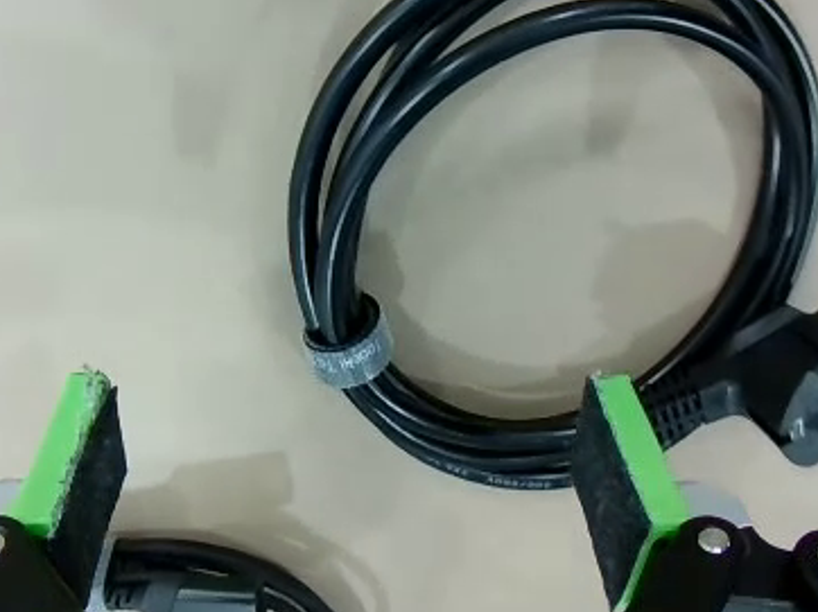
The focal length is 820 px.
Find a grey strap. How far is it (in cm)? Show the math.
Pixel: (346, 366)
Opposite edges: (313, 369), (391, 334)
Span in pixels = sqrt((391 - 313)**2 + (369 - 334)**2) = 85 px
Real span ~ 1.9 cm
Depth = focal length * real span / span in pixels = 820 * 1.9 / 85 = 18.3 cm
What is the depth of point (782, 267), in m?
0.186
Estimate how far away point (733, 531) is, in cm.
9.0
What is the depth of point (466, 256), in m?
0.194
